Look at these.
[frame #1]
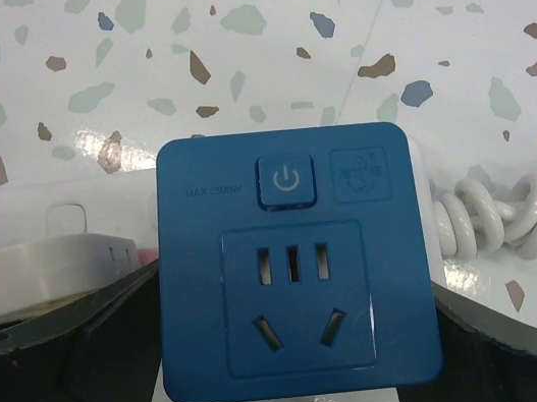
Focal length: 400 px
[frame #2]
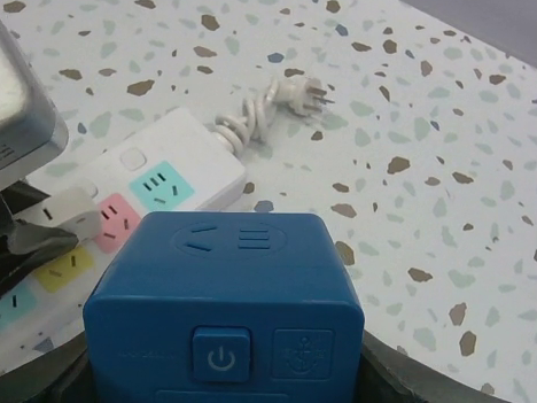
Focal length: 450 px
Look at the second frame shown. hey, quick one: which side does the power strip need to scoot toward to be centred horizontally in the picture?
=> right
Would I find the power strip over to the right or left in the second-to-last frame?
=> left
